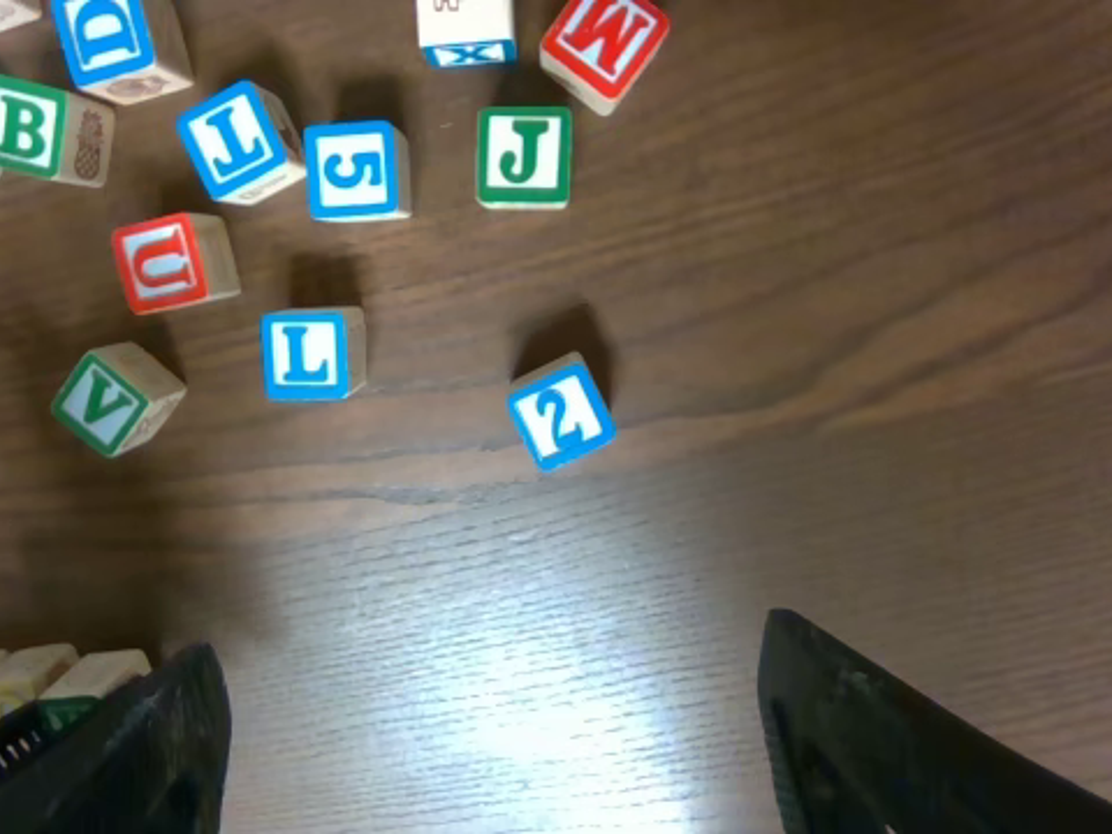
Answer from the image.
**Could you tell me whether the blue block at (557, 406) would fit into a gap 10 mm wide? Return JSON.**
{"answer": false}

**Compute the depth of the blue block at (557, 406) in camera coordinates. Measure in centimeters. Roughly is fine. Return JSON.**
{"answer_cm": 26}

